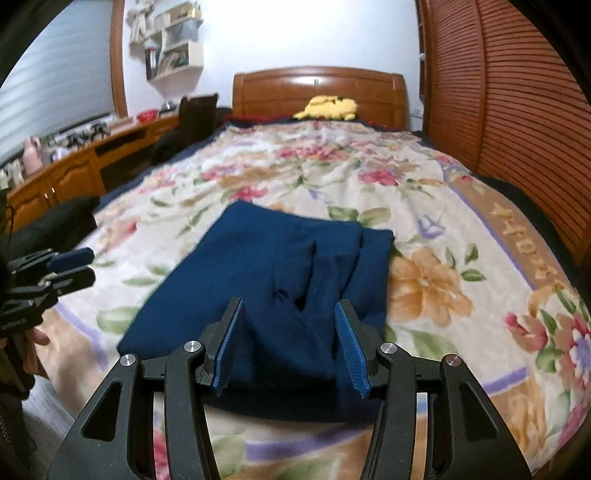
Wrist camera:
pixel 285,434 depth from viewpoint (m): 0.143
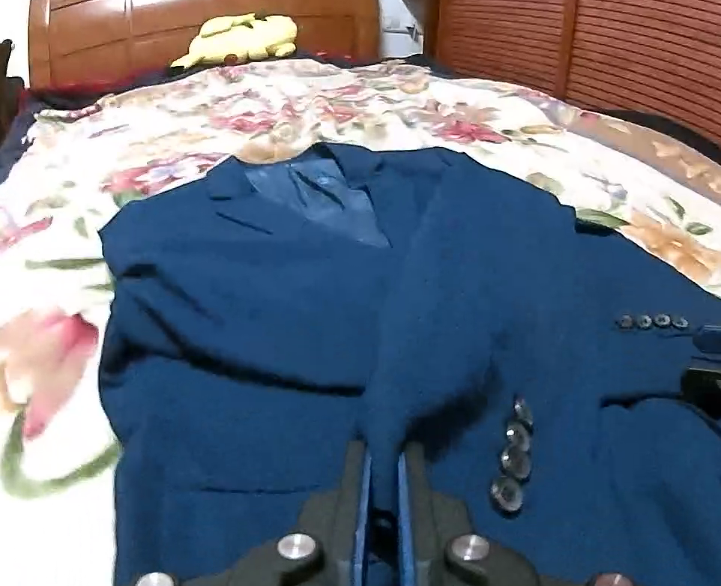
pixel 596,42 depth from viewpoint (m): 0.962
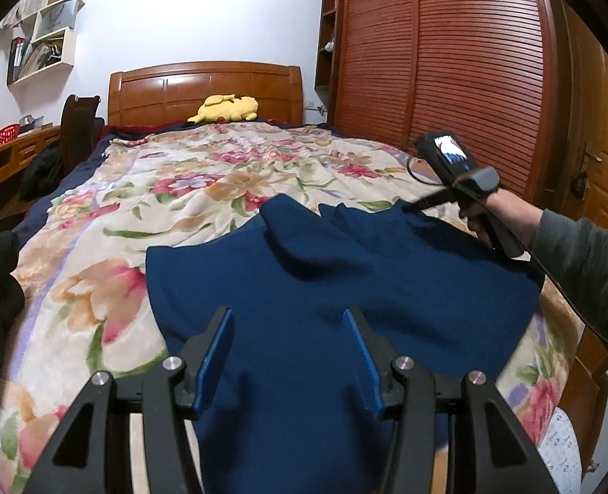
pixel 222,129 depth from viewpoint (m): 1.342
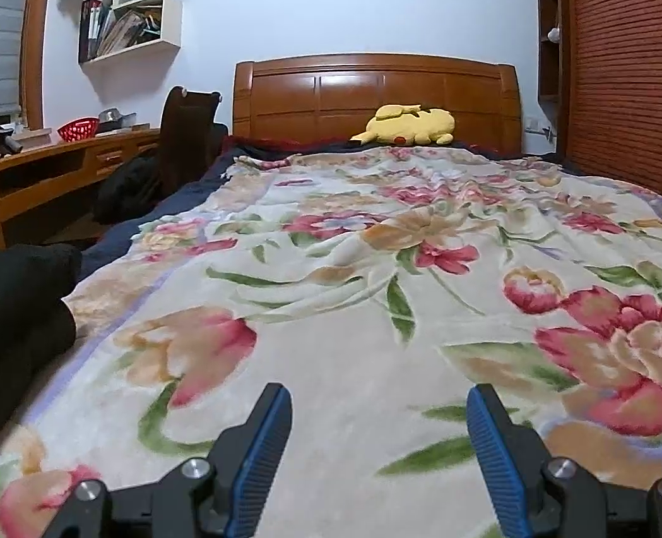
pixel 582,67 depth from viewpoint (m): 1.270
